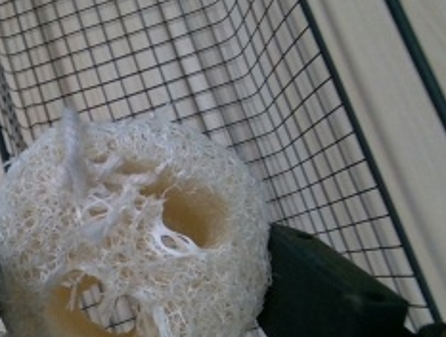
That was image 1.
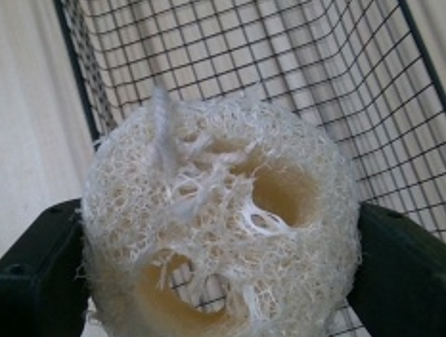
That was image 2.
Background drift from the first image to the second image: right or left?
Right
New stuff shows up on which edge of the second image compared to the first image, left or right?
Left
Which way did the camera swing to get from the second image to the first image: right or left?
Right
